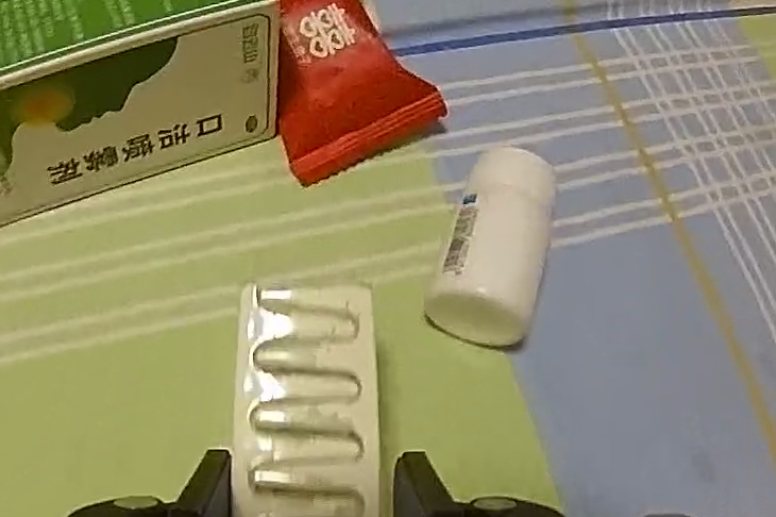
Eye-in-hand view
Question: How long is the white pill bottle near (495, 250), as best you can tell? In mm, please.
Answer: 53 millimetres

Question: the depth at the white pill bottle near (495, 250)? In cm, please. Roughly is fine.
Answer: 19 centimetres

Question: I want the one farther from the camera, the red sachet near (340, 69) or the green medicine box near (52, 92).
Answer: The red sachet

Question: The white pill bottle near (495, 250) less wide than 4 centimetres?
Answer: Yes

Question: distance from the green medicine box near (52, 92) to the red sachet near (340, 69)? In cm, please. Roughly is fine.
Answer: 8 centimetres

